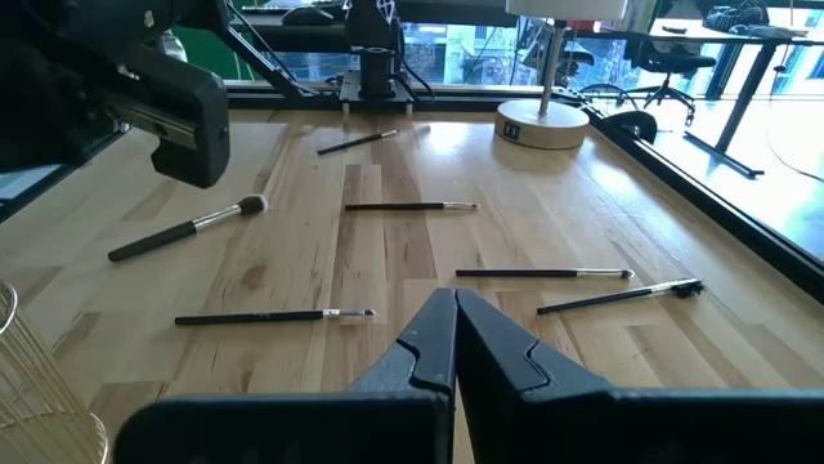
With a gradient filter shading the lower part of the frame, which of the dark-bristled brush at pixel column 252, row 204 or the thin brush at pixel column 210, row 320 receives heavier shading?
The thin brush.
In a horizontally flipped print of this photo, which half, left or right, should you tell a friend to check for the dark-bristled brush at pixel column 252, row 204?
Right.
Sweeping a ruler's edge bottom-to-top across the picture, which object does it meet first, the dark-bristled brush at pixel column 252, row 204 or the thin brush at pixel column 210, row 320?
The thin brush.
